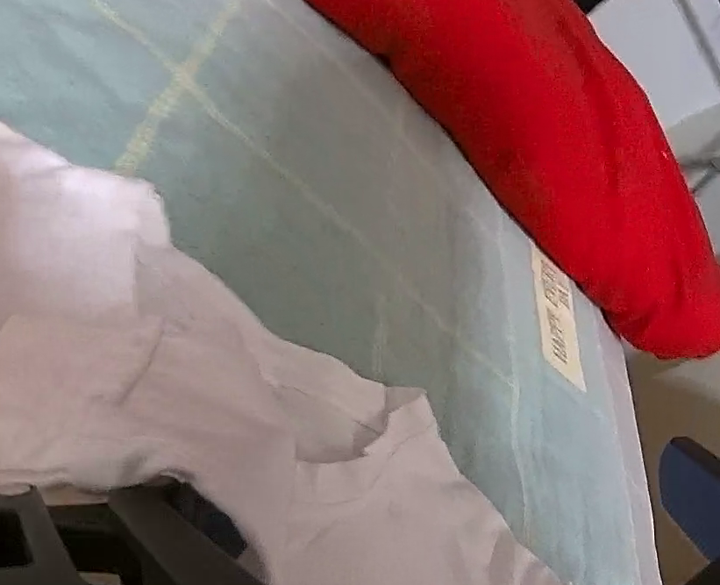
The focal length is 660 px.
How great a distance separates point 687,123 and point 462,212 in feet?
7.353

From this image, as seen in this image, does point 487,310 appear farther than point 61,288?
Yes

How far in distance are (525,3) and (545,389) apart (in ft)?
1.153

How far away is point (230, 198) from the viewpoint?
0.303 meters

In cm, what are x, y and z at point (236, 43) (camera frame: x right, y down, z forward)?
(-7.6, -14.3, 36.0)

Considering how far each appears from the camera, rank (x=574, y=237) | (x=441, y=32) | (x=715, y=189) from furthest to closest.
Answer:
1. (x=715, y=189)
2. (x=574, y=237)
3. (x=441, y=32)

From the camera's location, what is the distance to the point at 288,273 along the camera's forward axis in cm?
31.3

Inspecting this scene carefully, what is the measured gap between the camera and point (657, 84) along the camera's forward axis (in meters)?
2.223

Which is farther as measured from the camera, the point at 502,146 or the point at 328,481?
the point at 502,146

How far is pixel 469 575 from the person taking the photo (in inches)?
12.04

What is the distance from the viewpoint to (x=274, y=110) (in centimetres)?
36.1

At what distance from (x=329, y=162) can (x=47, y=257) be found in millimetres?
215

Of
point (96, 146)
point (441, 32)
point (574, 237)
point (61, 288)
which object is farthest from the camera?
point (574, 237)

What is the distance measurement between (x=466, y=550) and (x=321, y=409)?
0.112 meters

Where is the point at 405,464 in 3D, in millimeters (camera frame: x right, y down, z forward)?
(20, 81, 304)

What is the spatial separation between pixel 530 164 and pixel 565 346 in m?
0.169

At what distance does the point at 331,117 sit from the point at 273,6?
0.091 meters

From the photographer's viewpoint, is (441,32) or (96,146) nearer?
(96,146)

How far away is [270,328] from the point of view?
0.941 ft

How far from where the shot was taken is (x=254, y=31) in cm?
38.0

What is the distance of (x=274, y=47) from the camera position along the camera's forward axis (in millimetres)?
390

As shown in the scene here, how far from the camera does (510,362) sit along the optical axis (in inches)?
18.41

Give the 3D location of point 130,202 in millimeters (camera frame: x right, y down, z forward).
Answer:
(-90, -34, 242)
